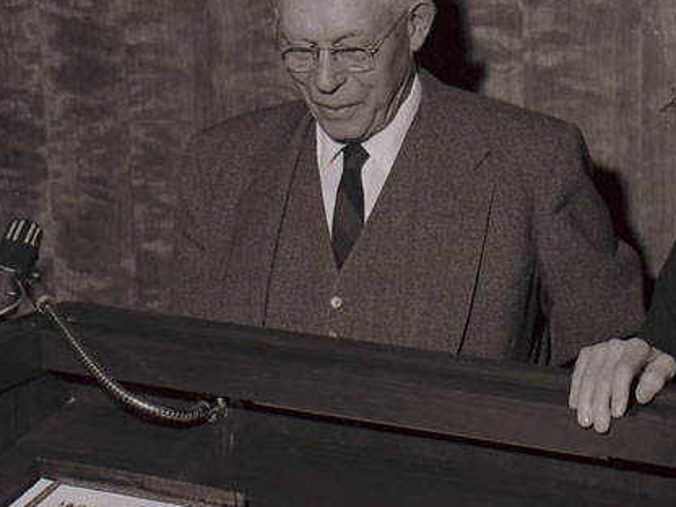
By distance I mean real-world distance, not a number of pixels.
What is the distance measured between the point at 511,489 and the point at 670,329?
75 centimetres

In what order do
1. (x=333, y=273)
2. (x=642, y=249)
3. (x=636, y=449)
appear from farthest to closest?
(x=642, y=249) > (x=333, y=273) > (x=636, y=449)

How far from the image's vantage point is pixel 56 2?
465 centimetres

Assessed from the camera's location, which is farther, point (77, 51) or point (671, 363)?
point (77, 51)

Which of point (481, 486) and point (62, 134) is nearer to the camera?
point (481, 486)

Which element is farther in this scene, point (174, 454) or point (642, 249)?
point (642, 249)

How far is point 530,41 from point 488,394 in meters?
1.90

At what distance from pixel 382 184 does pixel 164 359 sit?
90 cm

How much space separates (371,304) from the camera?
329 centimetres

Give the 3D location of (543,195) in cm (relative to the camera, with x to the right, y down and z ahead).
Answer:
(40, -11, 337)

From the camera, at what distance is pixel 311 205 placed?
11.1ft

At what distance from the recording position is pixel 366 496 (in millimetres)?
2388

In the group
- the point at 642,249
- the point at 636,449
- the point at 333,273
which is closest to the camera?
the point at 636,449

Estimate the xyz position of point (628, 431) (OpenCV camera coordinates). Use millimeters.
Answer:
(377, 232, 2252)

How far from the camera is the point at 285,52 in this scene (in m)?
3.30

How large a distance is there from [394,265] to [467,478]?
93 cm

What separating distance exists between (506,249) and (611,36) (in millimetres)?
892

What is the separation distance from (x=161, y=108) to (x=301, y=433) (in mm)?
2141

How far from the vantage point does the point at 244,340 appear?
257 centimetres

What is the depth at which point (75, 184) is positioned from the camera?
188 inches

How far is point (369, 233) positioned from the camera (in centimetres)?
331

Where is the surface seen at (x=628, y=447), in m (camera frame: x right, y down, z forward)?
(0.38, 0.25, 2.26)

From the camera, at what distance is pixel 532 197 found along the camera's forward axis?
337 centimetres
